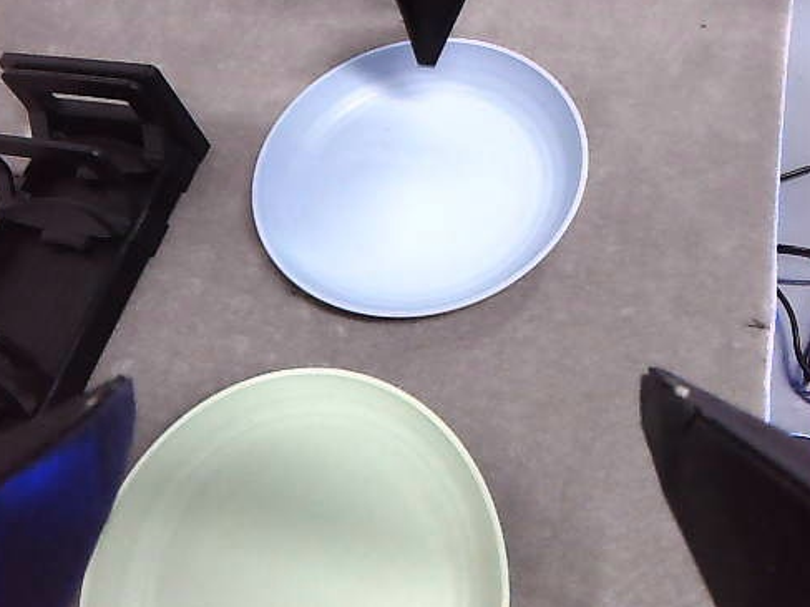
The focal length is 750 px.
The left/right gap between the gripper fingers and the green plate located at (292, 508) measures 0.05 m left.
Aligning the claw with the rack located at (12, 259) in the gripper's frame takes 0.25 m left and 0.11 m down.
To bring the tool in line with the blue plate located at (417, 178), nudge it right.
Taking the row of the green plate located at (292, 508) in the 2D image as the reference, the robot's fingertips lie above it.
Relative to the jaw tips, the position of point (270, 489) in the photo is lower.
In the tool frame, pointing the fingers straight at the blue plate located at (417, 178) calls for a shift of 0.02 m right and 0.05 m down.
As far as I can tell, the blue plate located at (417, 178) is 0.47 m from the camera.
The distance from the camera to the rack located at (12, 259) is 0.49 m.
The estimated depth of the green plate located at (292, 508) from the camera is 0.38 m.
